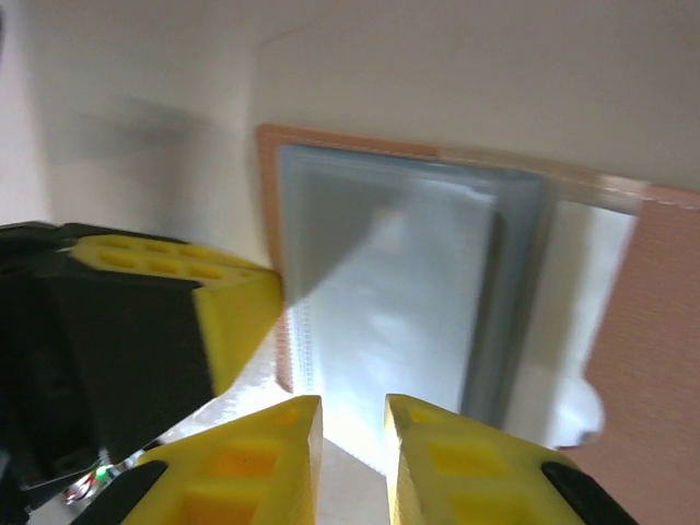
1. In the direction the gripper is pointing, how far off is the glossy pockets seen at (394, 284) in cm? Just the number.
2.6
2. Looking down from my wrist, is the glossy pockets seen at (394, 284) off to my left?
No.
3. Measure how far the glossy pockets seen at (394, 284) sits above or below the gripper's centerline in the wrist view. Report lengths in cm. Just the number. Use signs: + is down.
-1.8
